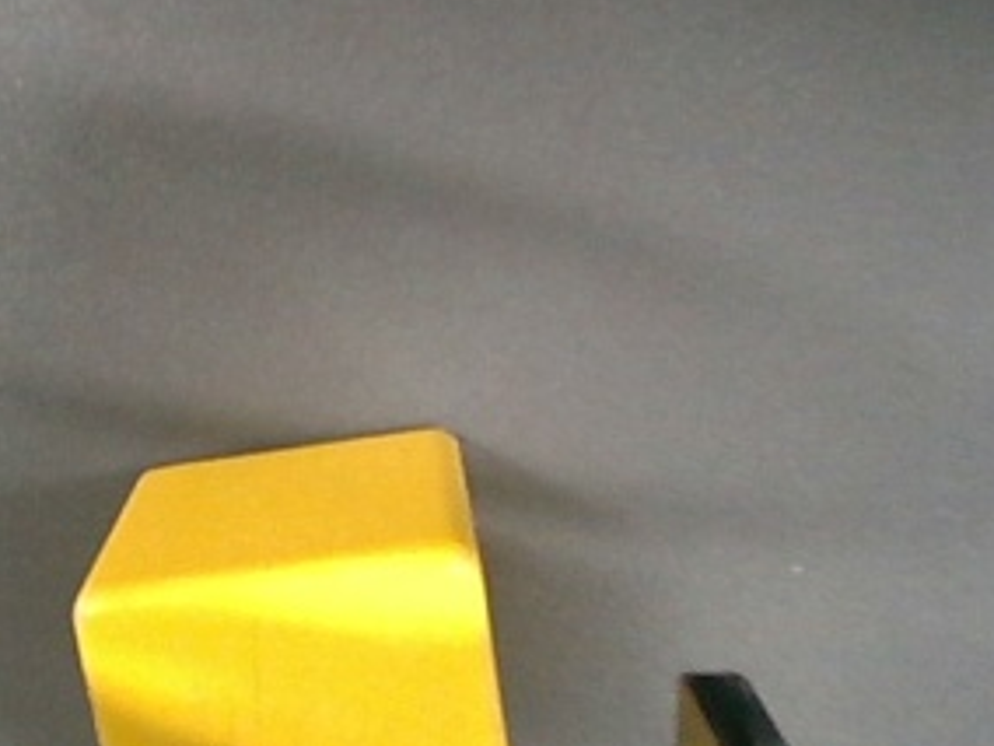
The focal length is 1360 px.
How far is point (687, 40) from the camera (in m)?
0.20
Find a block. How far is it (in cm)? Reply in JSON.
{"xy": [302, 698], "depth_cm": 15.8}
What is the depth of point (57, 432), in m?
0.21
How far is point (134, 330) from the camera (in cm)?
20.4
